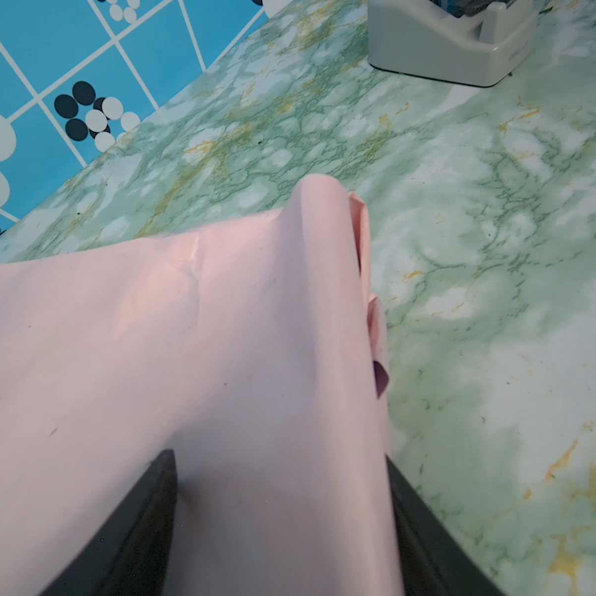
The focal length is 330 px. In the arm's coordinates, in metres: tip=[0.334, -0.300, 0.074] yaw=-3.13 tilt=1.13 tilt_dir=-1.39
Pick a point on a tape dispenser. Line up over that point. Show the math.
Tape dispenser: pixel (439, 51)
Where the gripper would land: (267, 469)
Offset right in the picture ≈ 0.120 m
Offset up in the picture ≈ 0.255 m
Picture right, in the arm's axes = (cos(yaw), sin(yaw)) = (cos(-3.13), sin(-3.13)) = (-1.000, -0.012)
Picture up, in the arm's axes = (-sin(yaw), cos(yaw)) = (0.012, -1.000)
Move = offset right × picture right + offset up × picture up = 0.120 × (-1.000, -0.012) + 0.255 × (0.012, -1.000) = (-0.117, -0.256) m
Target = tip + move = (0.334, -0.300) + (-0.117, -0.256) = (0.217, -0.556) m
Length of the move = √((-0.117)² + (-0.256)²) = 0.281 m
Lined up before moving (within 0.02 m)? 0.281 ≥ 0.02, so no
